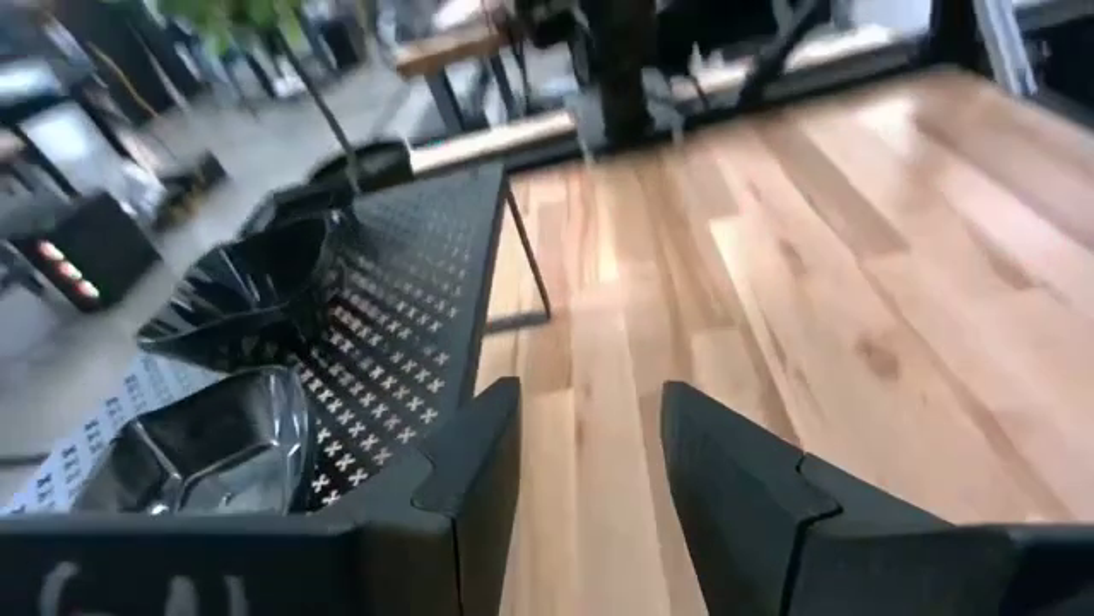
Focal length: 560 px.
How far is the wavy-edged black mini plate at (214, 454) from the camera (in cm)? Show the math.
Physical size ≈ 7.6 cm
Edge pixels: (113, 440), (311, 440)
Apparent size = 311 - 113 = 198 px
Distance = focal length · physical size / apparent size = 560 · 7.6 / 198 = 21.5 cm
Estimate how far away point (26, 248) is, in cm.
269.0
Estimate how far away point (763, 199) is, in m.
0.51
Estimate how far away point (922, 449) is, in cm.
29.1
